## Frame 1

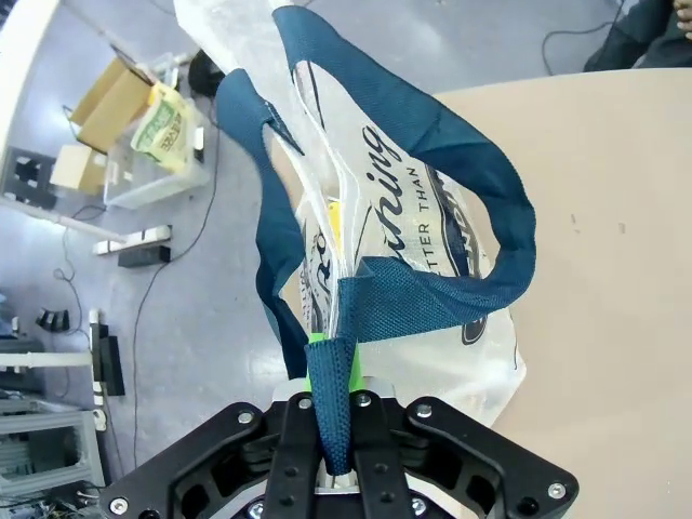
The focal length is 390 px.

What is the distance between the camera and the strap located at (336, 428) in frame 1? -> 9.9cm
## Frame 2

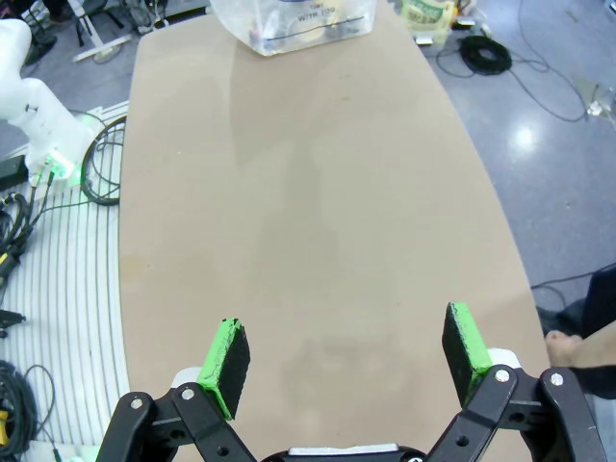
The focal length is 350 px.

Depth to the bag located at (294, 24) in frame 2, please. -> 56.6cm
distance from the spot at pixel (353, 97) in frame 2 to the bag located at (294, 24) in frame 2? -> 18.6cm
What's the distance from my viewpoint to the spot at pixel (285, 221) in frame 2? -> 49.7cm
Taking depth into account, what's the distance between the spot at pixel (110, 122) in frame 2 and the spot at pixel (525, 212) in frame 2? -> 168.9cm
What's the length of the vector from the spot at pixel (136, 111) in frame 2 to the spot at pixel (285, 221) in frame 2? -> 38.6cm
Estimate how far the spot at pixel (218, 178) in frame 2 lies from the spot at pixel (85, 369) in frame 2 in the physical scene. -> 47.6cm
